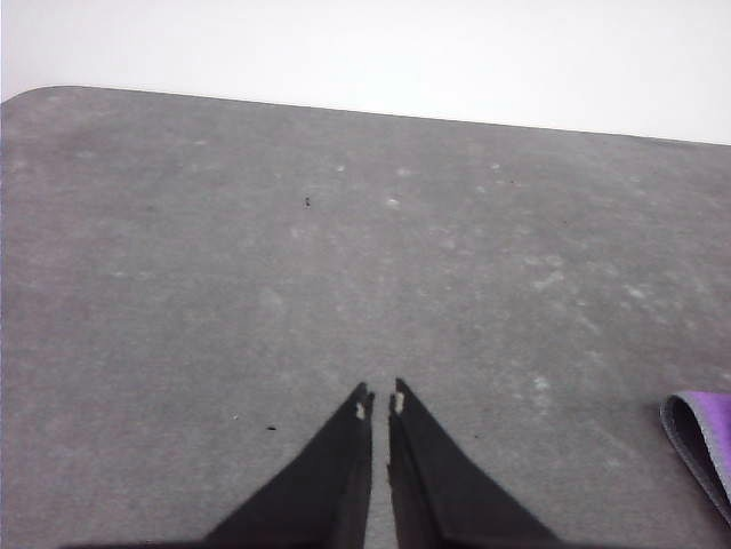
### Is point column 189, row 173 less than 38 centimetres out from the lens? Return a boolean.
False

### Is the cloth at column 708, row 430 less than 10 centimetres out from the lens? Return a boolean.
False

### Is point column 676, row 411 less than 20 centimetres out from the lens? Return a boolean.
False

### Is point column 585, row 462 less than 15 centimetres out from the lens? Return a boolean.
False

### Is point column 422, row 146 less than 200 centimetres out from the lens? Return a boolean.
True

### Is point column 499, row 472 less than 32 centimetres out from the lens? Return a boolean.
True

